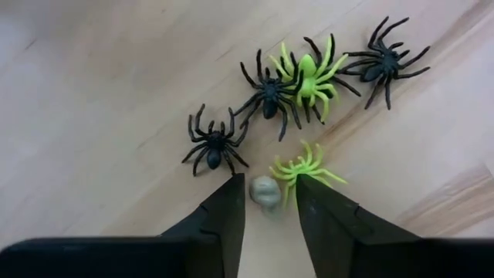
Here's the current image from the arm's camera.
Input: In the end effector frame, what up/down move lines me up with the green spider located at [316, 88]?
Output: 4.1 cm up
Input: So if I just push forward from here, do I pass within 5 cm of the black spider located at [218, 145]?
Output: yep
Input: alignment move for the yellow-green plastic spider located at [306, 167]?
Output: 1.5 cm to the right / 0.7 cm up
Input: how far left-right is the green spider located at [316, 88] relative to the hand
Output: 1.6 cm to the right
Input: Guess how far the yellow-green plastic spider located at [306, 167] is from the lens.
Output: around 11.1 cm
